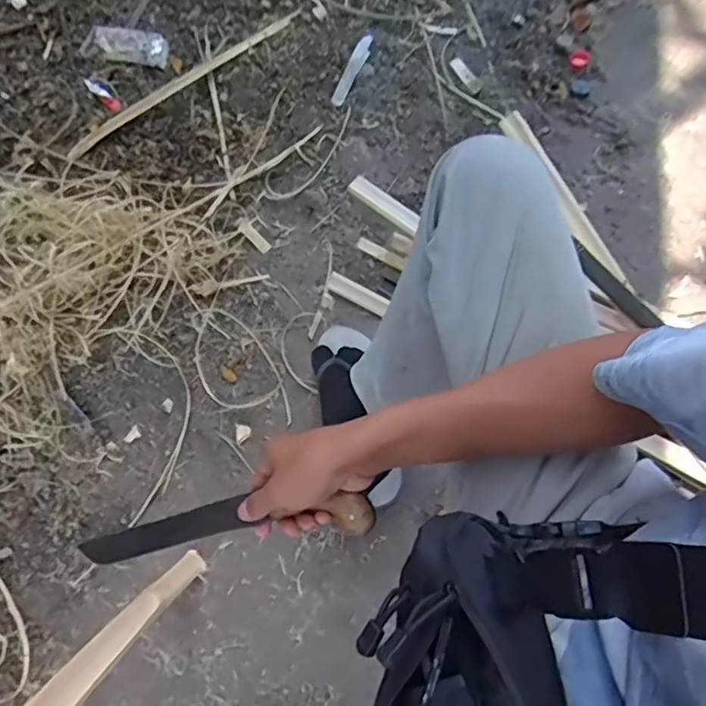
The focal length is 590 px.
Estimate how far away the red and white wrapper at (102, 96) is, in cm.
95.1
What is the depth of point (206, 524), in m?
0.536
